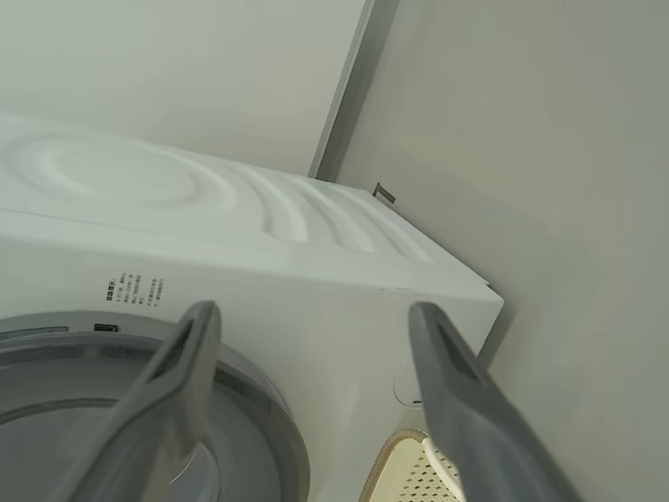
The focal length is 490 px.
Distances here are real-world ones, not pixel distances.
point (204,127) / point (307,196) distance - 32.5 cm
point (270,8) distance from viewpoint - 83.5 cm
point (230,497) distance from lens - 50.5 cm
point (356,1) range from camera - 88.3 cm
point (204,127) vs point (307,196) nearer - Point (307,196)
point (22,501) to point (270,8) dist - 80.6 cm
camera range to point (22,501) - 46.0 cm
